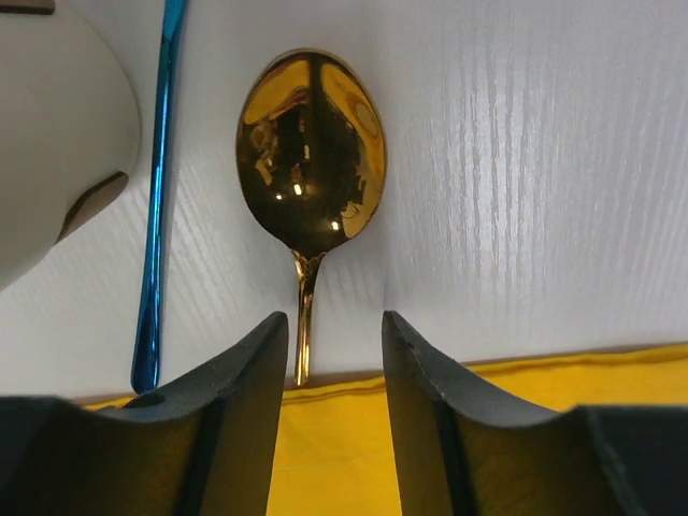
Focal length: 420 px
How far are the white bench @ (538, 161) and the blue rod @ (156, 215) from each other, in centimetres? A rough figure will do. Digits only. 12
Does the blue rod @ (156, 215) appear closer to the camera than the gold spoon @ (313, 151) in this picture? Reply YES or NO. NO.
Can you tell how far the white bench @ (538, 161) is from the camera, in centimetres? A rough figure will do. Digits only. 13
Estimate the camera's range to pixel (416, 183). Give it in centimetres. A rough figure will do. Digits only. 13
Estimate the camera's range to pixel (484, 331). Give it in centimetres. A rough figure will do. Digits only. 16
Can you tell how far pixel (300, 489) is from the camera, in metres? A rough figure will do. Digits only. 0.21
